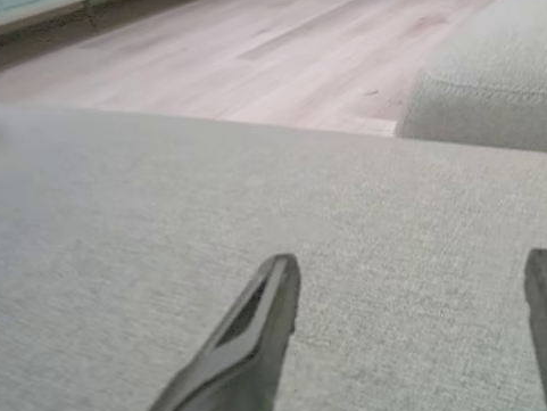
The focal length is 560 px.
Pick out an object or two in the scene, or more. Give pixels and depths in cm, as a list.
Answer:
- pale wood floor (268,43): 193.8 cm

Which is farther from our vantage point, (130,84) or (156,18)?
(156,18)

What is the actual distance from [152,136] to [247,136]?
0.197 feet

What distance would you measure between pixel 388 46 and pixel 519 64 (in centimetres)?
132.4

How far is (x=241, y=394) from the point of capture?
0.269 feet

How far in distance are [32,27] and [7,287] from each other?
8.487ft

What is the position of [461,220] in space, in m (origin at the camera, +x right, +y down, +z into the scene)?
(0.074, 0.006, 0.214)

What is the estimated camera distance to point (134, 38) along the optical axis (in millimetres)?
2279

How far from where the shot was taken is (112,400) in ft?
0.56

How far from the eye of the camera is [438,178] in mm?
254

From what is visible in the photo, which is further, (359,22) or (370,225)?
(359,22)

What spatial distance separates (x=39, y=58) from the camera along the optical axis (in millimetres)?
2200

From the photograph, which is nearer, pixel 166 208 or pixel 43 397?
pixel 43 397

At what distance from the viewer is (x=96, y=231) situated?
0.26m

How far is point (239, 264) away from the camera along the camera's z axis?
213 mm

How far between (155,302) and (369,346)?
8.0cm

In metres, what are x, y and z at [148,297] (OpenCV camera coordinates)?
(-0.042, 0.032, 0.208)

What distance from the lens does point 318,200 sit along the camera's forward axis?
25.0cm
